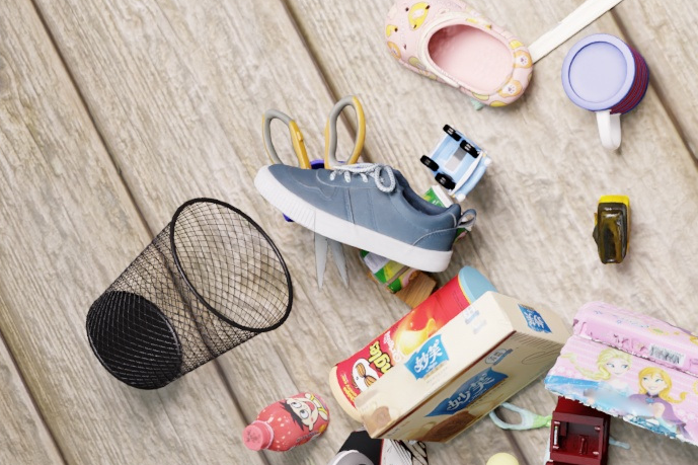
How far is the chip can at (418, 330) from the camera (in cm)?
108.9
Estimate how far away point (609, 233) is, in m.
0.969
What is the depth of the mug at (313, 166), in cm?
111.0
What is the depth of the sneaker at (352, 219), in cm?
98.8
